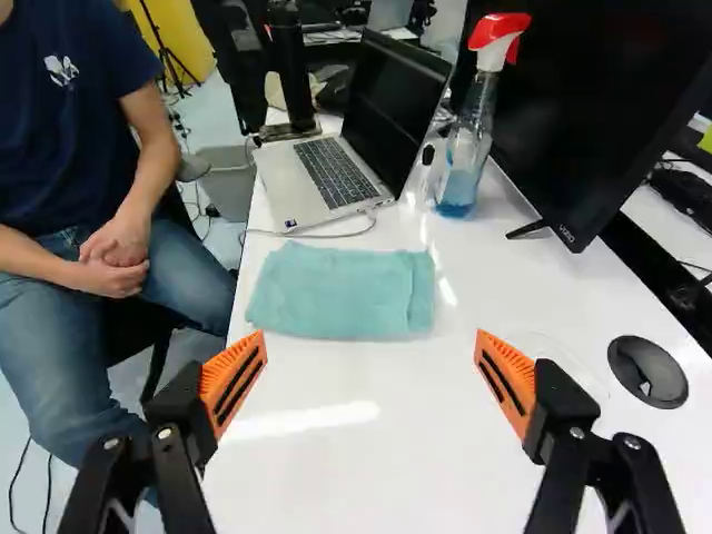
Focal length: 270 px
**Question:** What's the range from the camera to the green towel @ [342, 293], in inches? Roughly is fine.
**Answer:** About 14 in.

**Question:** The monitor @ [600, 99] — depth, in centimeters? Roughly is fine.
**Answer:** About 30 cm.

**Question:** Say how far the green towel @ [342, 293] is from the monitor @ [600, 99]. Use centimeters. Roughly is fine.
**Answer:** About 39 cm.

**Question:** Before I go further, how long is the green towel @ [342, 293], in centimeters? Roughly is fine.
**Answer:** About 24 cm.

